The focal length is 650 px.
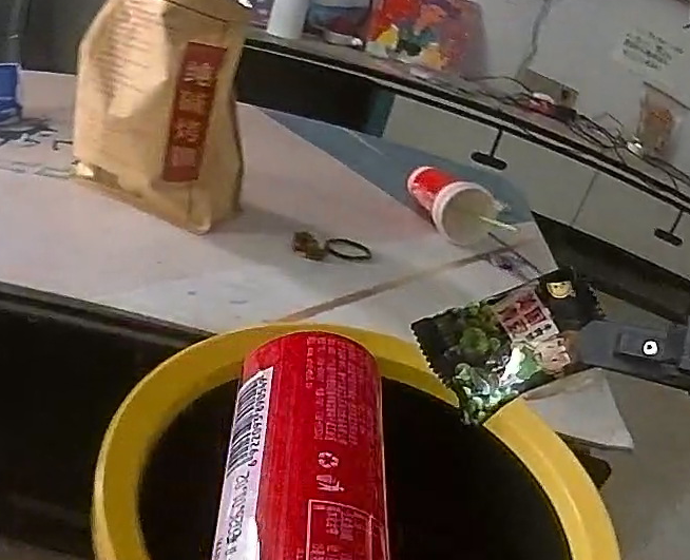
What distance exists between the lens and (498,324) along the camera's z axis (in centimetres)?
26.8

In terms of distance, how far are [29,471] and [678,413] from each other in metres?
1.642

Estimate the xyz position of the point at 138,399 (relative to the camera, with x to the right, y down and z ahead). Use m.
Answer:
(-0.103, 0.057, 0.310)

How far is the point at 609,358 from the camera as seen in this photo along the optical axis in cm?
23.9

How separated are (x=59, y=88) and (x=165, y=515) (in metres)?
0.920

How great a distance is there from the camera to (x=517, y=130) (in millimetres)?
1787

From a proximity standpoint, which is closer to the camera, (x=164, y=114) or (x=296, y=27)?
(x=164, y=114)

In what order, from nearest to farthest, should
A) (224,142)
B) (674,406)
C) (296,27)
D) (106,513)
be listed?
(106,513) < (224,142) < (674,406) < (296,27)

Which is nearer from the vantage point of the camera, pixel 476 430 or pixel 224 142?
pixel 476 430

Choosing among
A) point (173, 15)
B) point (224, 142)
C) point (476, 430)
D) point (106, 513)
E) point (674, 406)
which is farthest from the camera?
point (674, 406)

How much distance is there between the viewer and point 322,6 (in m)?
1.971

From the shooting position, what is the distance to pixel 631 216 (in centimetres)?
186.7

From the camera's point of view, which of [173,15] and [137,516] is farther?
[173,15]

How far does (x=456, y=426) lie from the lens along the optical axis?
39.9 cm

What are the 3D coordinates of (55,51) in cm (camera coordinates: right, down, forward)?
(-99.1, -87.2, 206.7)

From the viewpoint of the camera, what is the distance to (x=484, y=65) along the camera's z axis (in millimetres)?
2070

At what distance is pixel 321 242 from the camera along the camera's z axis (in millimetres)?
704

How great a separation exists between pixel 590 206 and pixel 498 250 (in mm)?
1177

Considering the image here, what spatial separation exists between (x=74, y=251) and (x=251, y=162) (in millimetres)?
339

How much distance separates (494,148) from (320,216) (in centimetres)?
118.7

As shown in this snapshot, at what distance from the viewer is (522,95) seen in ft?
6.572

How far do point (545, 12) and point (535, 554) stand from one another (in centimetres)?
201.7

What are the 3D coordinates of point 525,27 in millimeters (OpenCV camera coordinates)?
(597, -864, 2000)
